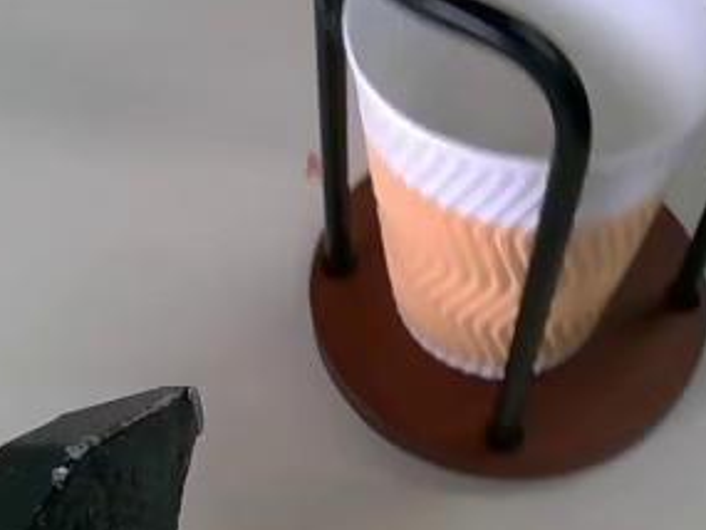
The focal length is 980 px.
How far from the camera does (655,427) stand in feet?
0.75

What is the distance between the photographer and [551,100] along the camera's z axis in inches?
5.56

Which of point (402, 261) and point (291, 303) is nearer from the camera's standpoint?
point (402, 261)

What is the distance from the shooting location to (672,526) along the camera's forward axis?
0.21 meters

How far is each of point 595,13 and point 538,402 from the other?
0.09 m

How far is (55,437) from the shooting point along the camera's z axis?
3.14 inches

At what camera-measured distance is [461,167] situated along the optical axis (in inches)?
6.58

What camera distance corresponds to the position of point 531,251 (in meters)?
0.17

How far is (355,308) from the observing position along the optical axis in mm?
242

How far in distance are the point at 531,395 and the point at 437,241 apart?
5.6 centimetres

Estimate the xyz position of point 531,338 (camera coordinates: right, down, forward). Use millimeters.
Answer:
(35, 14, 187)

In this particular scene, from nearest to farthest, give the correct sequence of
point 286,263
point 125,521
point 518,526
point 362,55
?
point 125,521 → point 362,55 → point 518,526 → point 286,263

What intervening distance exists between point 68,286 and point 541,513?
0.438ft

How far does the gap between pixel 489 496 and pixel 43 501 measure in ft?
0.54

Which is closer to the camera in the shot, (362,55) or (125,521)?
(125,521)

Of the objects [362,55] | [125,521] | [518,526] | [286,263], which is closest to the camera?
[125,521]

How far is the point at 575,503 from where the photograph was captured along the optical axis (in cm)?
22.0

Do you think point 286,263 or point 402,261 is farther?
point 286,263

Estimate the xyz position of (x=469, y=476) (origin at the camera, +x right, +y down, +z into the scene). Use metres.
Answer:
(0.027, 0.050, 0.225)

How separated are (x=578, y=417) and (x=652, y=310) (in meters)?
0.04

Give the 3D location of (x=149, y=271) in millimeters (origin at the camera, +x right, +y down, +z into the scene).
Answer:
(-52, 2, 261)

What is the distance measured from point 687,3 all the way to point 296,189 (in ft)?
0.40

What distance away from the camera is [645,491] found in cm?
22.1
